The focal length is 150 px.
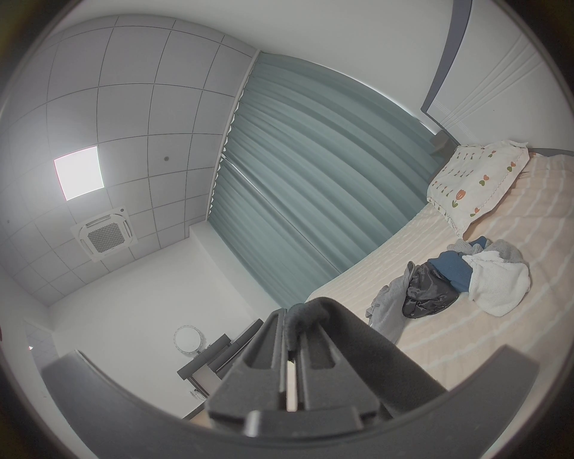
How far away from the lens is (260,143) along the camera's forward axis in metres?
1.840

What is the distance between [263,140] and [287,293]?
2.408m

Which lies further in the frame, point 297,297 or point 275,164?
point 297,297

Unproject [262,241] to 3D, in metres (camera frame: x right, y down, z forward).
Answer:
(-0.384, 0.174, 2.460)

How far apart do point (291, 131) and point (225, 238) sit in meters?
2.436

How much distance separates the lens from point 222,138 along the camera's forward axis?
6.983ft

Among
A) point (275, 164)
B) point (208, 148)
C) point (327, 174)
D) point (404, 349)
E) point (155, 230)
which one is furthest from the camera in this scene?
point (155, 230)

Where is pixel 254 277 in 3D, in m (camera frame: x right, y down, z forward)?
(-0.651, 0.946, 3.008)

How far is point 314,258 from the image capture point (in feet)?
6.505

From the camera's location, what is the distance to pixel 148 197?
71.87 inches

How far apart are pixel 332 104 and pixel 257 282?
307.4cm

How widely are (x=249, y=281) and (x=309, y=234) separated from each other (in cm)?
173.7

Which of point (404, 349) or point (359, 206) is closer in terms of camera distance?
point (404, 349)

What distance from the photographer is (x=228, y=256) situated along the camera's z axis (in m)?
3.078

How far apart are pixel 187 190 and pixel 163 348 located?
2751 mm

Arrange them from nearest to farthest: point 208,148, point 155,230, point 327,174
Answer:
point 327,174
point 208,148
point 155,230

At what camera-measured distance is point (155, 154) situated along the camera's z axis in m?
1.494

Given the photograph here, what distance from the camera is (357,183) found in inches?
54.30

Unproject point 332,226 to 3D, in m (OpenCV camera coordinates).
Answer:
(0.518, -0.035, 1.692)

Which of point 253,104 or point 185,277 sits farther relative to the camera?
point 185,277

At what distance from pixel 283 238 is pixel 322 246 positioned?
0.581m

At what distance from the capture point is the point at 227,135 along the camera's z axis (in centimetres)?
212.3

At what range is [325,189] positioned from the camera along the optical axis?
159.1 centimetres
